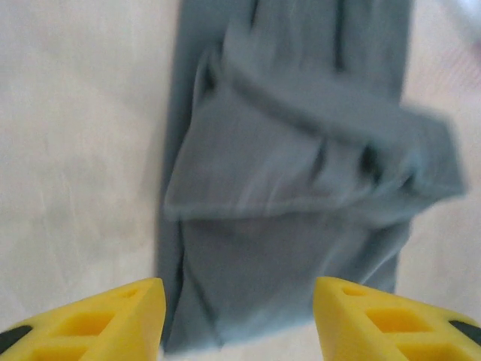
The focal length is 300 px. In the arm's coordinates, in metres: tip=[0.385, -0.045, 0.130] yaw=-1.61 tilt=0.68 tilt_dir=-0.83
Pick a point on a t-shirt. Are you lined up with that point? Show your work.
T-shirt: at (301, 189)
Spot straight below the gripper: (150, 237)
Gap right in the picture: about 0.088 m
Gap up in the picture: about 0.030 m
Picture right, in the arm's axes = (cos(yaw), sin(yaw)) = (cos(-1.61), sin(-1.61)) = (-0.039, -0.999)
Picture up, in the arm's axes = (-sin(yaw), cos(yaw)) = (0.999, -0.039)
Move = gap right * picture right + gap up * picture up = 0.088 * (-0.039, -0.999) + 0.030 * (0.999, -0.039) = (0.027, -0.089) m
Target = tip + move = (0.385, -0.045) + (0.027, -0.089) = (0.412, -0.134) m
Distance to move = sqrt(0.027^2 + (-0.089)^2) = 0.093 m
Lined up (within 0.02 m)? 0.093 >= 0.02, so no
